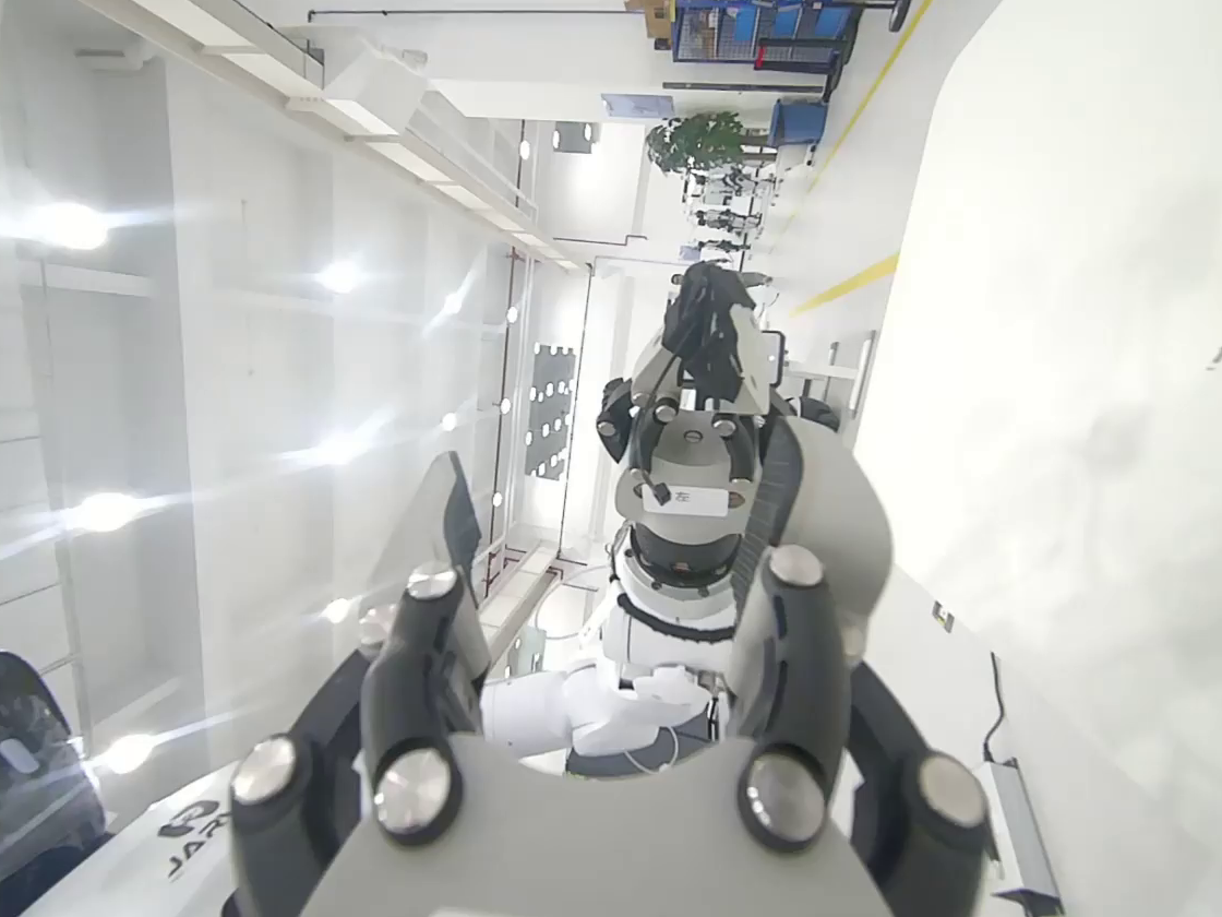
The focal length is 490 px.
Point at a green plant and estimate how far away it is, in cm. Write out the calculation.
Position in the image: (705, 139)
Edges: (647, 150), (744, 134)
Span in the image = sqrt((744 - 647)^2 + (150 - 134)^2) = 98 px
Real span: about 100.3 cm
Depth = focal length * real span / span in the image = 490 * 100.3 / 98 = 501.5 cm
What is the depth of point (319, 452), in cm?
480.2
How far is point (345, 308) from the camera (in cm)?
497.1
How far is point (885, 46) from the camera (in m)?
3.136
